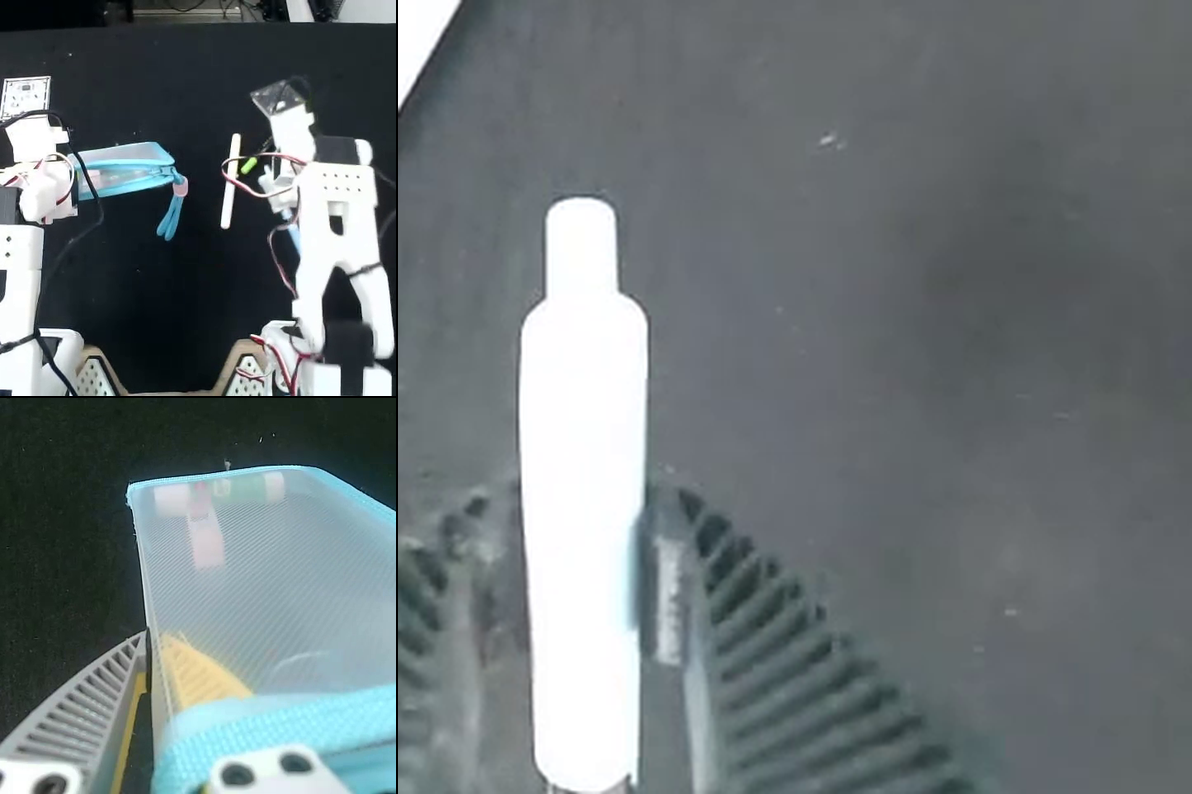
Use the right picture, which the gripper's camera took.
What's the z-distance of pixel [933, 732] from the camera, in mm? It's 97 mm away.
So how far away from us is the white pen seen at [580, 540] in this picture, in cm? 12.2 cm or so.
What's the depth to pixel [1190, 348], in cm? I'd estimate 21.7 cm.
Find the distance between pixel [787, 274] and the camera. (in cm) 20.2 cm, roughly.
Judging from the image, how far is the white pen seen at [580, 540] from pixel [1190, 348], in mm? My estimate is 133 mm.
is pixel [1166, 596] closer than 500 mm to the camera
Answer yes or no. Yes
